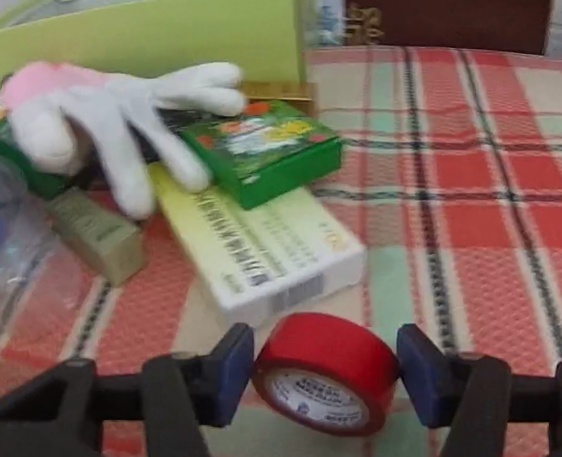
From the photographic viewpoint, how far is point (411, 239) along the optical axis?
0.23m

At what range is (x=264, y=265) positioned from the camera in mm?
197

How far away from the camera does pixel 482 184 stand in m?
0.26

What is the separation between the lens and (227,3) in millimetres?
275

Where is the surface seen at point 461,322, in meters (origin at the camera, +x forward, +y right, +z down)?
(0.188, 0.075, 0.040)

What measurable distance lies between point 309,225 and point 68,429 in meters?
0.16

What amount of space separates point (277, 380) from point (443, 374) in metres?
0.05

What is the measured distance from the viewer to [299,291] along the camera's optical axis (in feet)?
0.64

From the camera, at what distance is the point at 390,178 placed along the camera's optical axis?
0.882ft

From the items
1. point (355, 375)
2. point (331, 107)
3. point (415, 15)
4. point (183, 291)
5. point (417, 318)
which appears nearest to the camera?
point (355, 375)

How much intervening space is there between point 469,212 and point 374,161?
6.8 cm

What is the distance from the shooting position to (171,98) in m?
0.26

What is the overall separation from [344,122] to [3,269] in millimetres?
229

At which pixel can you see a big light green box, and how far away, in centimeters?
(141, 33), 29.4 centimeters

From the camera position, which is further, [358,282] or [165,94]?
[165,94]

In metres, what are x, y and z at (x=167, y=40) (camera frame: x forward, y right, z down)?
(0.297, -0.077, -0.124)

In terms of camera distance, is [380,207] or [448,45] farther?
[448,45]

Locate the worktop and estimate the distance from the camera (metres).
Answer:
(548,201), 0.240 metres

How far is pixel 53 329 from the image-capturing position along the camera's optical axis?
20.1 cm

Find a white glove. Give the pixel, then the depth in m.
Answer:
[104, 112], 0.235 m
